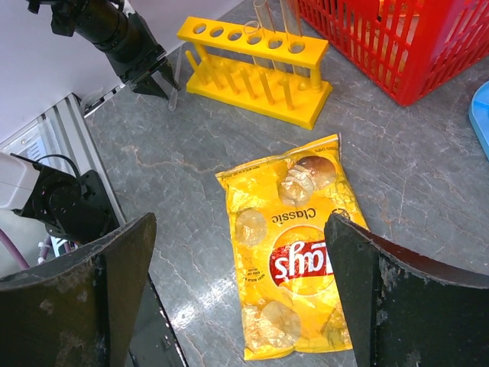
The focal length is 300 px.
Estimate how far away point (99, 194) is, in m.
0.485
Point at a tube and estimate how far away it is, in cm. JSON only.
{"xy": [262, 14], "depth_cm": 34.6}
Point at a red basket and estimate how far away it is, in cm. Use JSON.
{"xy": [411, 45], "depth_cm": 30.0}
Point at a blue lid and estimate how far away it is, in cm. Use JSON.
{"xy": [479, 105], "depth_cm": 36.9}
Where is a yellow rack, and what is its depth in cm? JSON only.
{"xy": [289, 97], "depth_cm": 41.2}
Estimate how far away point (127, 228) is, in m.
0.121
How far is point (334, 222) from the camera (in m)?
0.137
